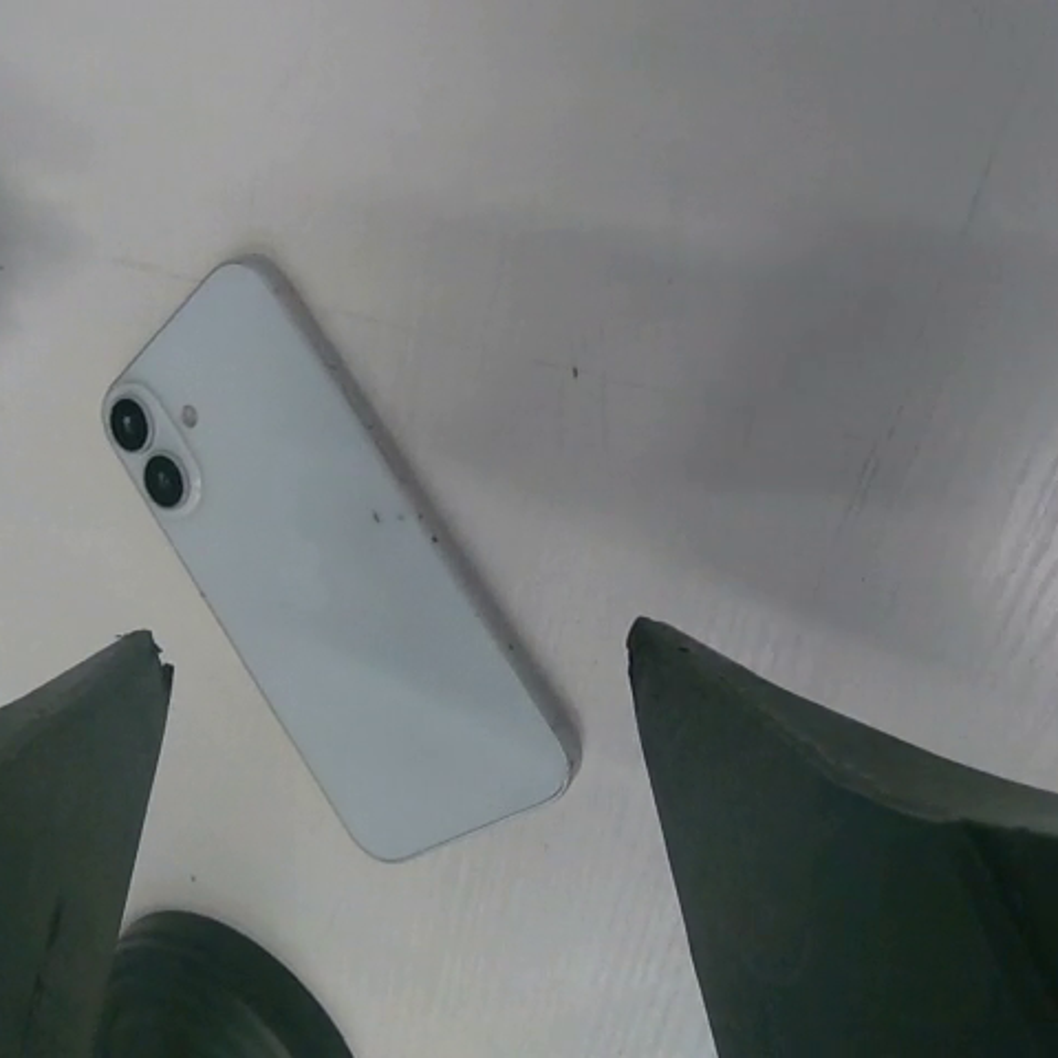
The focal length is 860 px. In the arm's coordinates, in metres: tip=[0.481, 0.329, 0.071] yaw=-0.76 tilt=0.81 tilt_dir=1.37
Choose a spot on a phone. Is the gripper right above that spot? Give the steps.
Phone: at (430, 732)
Spot straight below the gripper: (514, 574)
Gap right in the image ≈ -0.022 m
Gap up in the image ≈ -0.043 m
Image right, in the arm's axes = (cos(yaw), sin(yaw)) = (cos(-0.76), sin(-0.76)) = (0.725, -0.689)
Image up, in the arm's axes = (-sin(yaw), cos(yaw)) = (0.689, 0.725)
Move = gap right * image right + gap up * image up = -0.022 * (0.725, -0.689) + (-0.043) * (0.689, 0.725) = (-0.046, -0.016) m
New position = tip + move = (0.481, 0.329) + (-0.046, -0.016) = (0.435, 0.313) m
Length of the move = sqrt((-0.046)^2 + (-0.016)^2) = 0.049 m
Lined up (within 0.02 m)? 0.049 >= 0.02, so no
